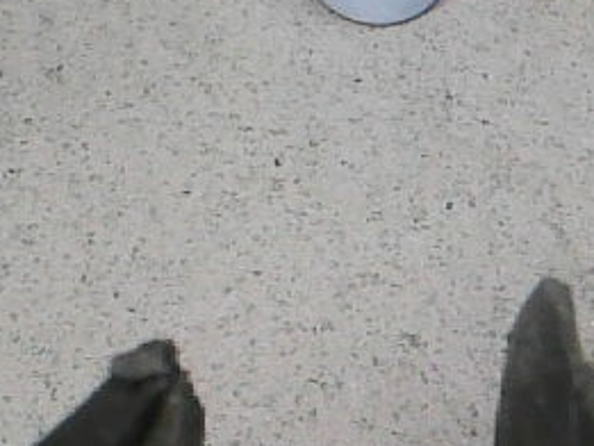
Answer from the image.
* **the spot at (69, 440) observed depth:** 9.7 centimeters.
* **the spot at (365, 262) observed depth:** 37.1 centimeters.
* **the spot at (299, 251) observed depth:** 37.4 centimeters.
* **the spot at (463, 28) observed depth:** 42.4 centimeters.
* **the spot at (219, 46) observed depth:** 42.1 centimeters.
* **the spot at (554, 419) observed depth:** 10.8 centimeters.
